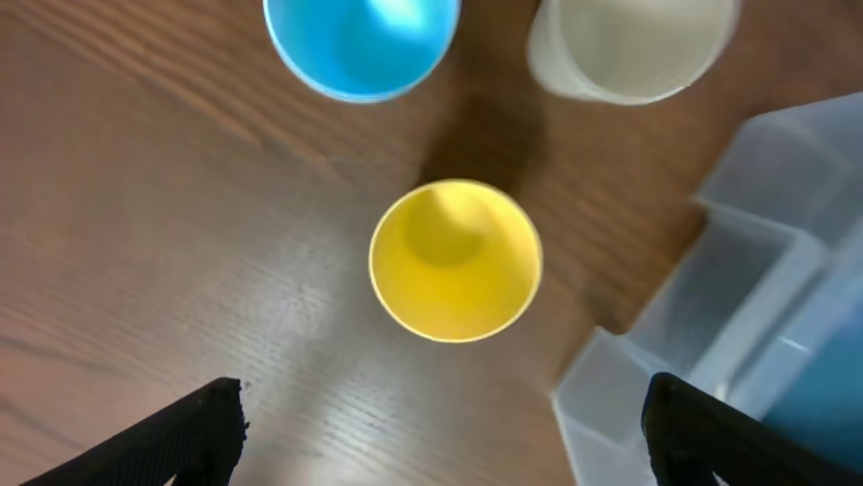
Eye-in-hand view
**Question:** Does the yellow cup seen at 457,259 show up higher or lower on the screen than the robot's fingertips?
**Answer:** In the camera image, the yellow cup seen at 457,259 appears higher than the robot's fingertips.

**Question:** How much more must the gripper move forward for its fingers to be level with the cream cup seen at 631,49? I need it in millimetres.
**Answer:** Still 181 mm.

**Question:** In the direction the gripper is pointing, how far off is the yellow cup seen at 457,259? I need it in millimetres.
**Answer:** 176 mm along the approach axis.

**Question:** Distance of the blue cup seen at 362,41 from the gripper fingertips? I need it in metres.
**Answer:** I'd put it at 0.220 m.

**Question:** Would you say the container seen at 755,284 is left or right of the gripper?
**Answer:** Right!

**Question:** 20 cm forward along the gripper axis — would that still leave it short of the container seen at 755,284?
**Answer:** No.

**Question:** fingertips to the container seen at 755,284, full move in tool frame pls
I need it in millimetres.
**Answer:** Move 155 mm right, 37 mm down and 108 mm forward.

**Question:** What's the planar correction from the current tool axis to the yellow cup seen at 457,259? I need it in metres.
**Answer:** Move 0.015 m right and 0.060 m down.

